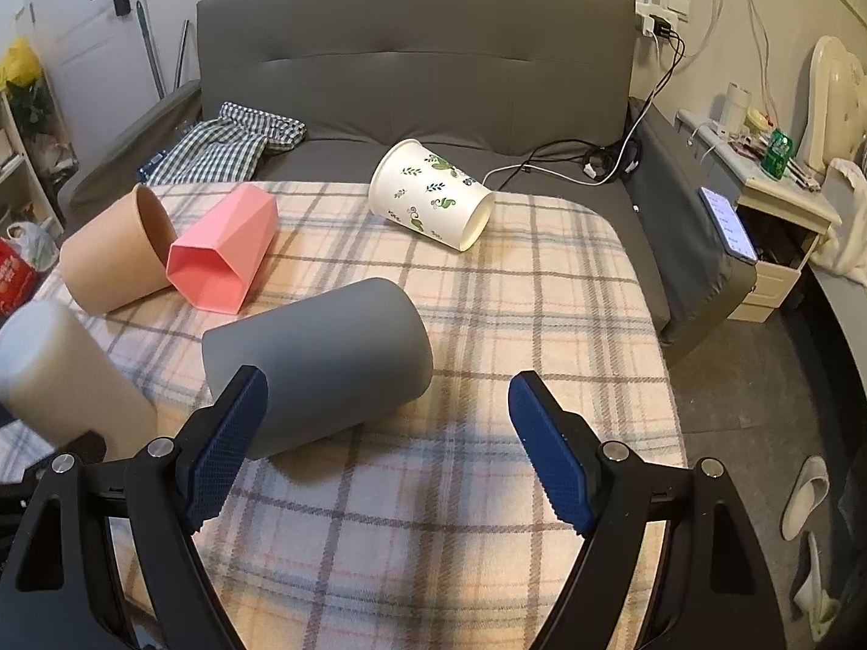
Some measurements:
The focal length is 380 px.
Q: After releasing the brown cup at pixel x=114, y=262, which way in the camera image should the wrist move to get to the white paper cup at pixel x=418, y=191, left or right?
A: Right.
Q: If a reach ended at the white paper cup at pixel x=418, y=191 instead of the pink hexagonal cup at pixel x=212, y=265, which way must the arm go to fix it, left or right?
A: Left.
